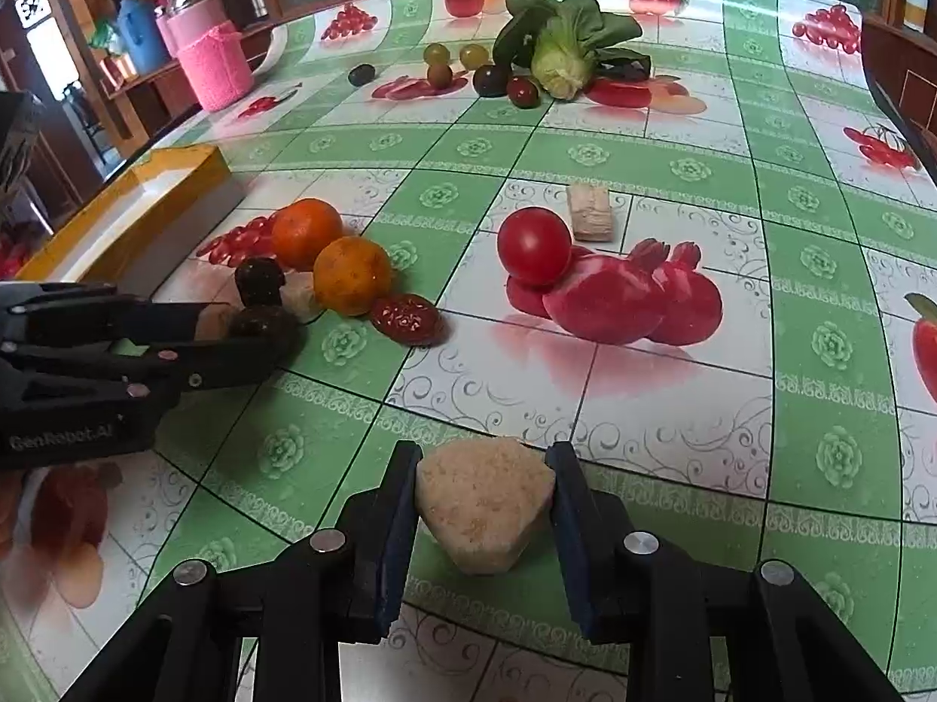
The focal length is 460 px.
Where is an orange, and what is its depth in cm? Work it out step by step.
Position in the image: (350, 268)
Opposite edges: (352, 236), (352, 315)
Size in pixels = 315 − 236 = 79 px
Actual size ≈ 3.1 cm
Depth = focal length × actual size / size in pixels = 460 × 3.1 / 79 = 18.1 cm
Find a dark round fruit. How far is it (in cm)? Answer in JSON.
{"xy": [488, 78], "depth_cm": 29.8}
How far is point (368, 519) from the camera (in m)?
0.09
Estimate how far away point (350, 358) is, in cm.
17.6
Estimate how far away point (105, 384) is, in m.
0.10
